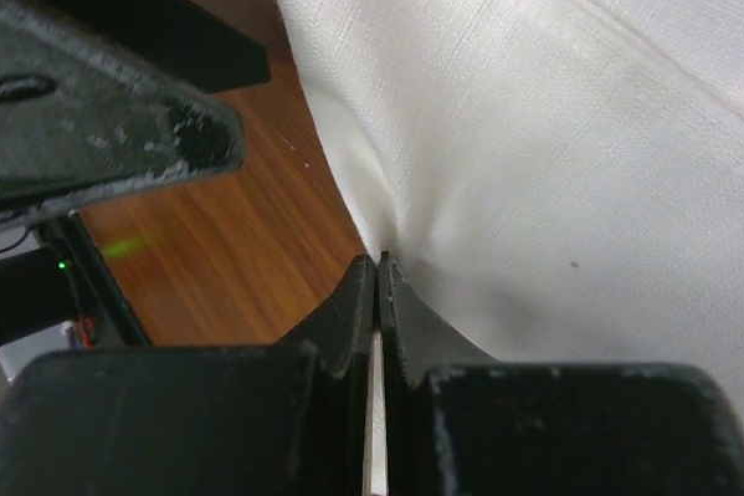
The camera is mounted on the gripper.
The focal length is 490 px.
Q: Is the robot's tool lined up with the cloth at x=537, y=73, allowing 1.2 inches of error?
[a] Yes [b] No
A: b
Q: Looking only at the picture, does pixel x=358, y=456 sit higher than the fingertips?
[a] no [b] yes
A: a
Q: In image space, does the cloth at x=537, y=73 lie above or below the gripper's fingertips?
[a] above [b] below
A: a
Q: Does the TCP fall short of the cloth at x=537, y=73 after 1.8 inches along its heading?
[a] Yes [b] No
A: b
